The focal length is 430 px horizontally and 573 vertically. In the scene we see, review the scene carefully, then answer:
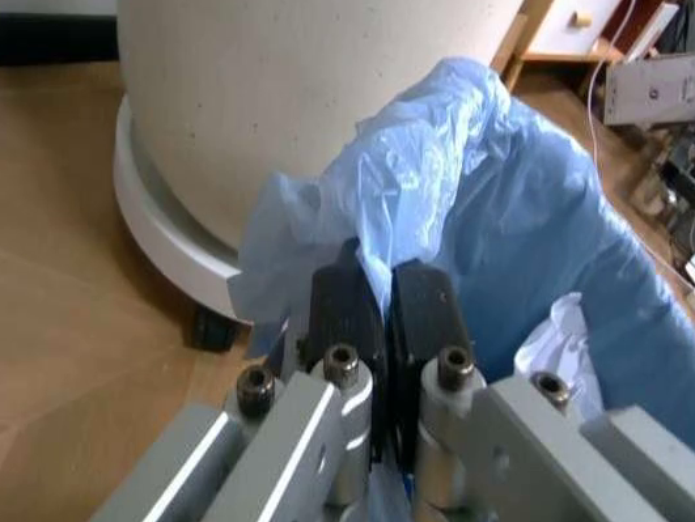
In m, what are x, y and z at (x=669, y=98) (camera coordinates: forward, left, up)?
(1.581, -1.192, 0.451)

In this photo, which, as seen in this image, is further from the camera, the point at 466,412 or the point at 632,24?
the point at 632,24

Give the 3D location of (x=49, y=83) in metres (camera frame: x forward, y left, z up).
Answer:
(0.636, 0.459, 0.205)

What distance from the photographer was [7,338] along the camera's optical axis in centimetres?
42.7

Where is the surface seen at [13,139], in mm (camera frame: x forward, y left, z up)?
(556, 449, 123)

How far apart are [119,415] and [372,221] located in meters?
0.418

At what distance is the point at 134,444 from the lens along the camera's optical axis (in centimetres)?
42.5

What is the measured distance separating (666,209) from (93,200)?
1557mm

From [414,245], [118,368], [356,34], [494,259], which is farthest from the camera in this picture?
[118,368]

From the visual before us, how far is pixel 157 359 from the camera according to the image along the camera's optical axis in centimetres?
48.1

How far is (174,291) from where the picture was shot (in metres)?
0.537

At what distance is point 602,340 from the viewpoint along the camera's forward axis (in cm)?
23.6

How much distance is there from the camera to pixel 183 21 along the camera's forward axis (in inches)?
12.81

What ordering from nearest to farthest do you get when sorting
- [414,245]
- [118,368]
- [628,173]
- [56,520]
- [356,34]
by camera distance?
[414,245], [356,34], [56,520], [118,368], [628,173]

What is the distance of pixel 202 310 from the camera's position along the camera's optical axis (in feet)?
1.603

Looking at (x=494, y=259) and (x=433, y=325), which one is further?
(x=494, y=259)

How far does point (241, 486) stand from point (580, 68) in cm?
208.0

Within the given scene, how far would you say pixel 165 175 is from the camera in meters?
0.423

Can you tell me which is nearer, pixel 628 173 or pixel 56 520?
pixel 56 520

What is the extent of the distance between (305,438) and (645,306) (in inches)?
8.63

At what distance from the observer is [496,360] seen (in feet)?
0.812

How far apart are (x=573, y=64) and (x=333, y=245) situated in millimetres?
1994
